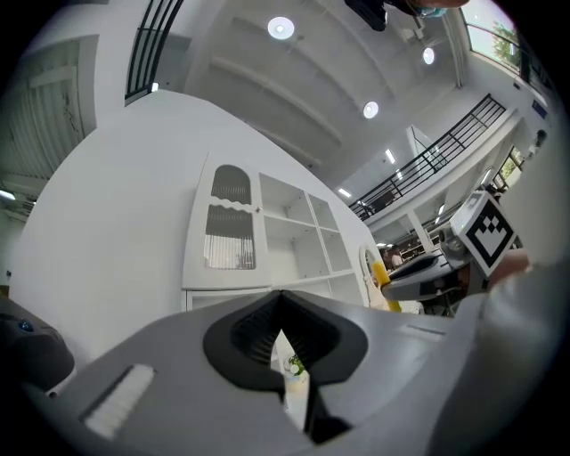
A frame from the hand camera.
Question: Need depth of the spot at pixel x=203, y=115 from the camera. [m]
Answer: 1.151 meters

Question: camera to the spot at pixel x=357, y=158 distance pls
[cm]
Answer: 498.3 centimeters

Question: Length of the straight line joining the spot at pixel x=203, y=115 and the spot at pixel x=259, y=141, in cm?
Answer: 75.5 centimeters

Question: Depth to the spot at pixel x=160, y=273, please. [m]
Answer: 0.440 meters

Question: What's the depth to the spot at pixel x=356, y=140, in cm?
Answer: 439.6 centimeters

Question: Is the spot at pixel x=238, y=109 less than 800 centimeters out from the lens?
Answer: yes

